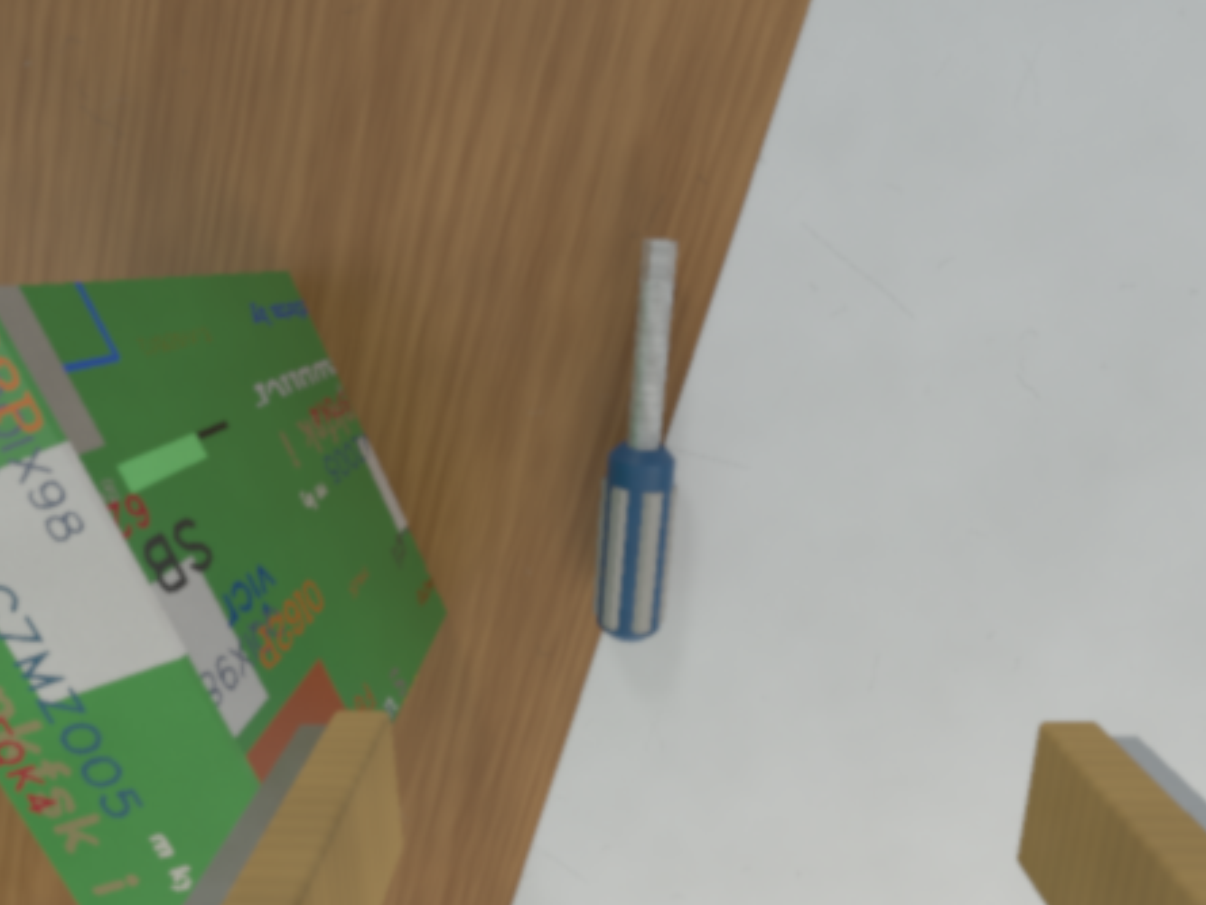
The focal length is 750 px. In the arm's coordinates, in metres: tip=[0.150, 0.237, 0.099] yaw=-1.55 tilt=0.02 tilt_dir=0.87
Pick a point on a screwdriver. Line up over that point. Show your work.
Screwdriver: at (640, 475)
Where the gripper would land: (665, 521)
Offset right in the picture ≈ -0.007 m
Offset up in the picture ≈ 0.013 m
Picture right, in the arm's axes = (cos(yaw), sin(yaw)) = (cos(-1.55), sin(-1.55)) = (0.021, -1.000)
Picture up, in the arm's axes = (-sin(yaw), cos(yaw)) = (1.000, 0.021)
Move = offset right · picture right + offset up · picture up = -0.007 · (0.021, -1.000) + 0.013 · (1.000, 0.021) = (0.013, 0.007) m
New position = tip + move = (0.150, 0.237) + (0.013, 0.007) = (0.163, 0.244) m
Distance to move = √(0.013² + 0.007²) = 0.015 m
Already lined up (within 0.02 m)? 0.015 < 0.02, so yes
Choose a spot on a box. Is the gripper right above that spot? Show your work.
Box: at (126, 554)
Where the gripper would land: (665, 521)
Offset right in the picture ≈ -0.086 m
Offset up in the picture ≈ 0.025 m (measured parallel to the ground, though from here the point appears below the landing spot)
Picture right, in the arm's axes = (cos(yaw), sin(yaw)) = (cos(-1.55), sin(-1.55)) = (0.021, -1.000)
Picture up, in the arm's axes = (-sin(yaw), cos(yaw)) = (1.000, 0.021)
Move = offset right · picture right + offset up · picture up = -0.086 · (0.021, -1.000) + 0.025 · (1.000, 0.021) = (0.023, 0.087) m
New position = tip + move = (0.150, 0.237) + (0.023, 0.087) = (0.173, 0.324) m
Distance to move = √(0.023² + 0.087²) = 0.090 m
Lined up (within 0.02 m)? 0.090 ≥ 0.02, so no
